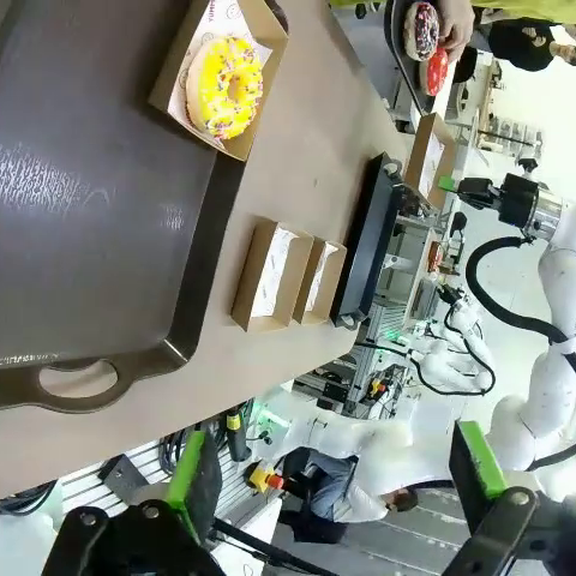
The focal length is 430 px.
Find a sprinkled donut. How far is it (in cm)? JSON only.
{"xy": [421, 21], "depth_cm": 52.7}
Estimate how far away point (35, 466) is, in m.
0.285
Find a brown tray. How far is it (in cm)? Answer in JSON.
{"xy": [88, 210], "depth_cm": 28.6}
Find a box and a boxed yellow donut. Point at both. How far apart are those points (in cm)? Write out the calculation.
Box: pixel (249, 300), depth ~ 52.4 cm
Boxed yellow donut: pixel (216, 114), depth ~ 33.4 cm
Offset in the image plane ~ 15.8 cm
Depth offset = 52.4 - 33.4 = 19.0 cm
Straight-line distance = sqrt(offset in the image plane**2 + depth offset**2) = sqrt(15.8**2 + 19.0**2) = 24.7 cm
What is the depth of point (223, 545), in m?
0.991
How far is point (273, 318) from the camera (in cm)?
64.4
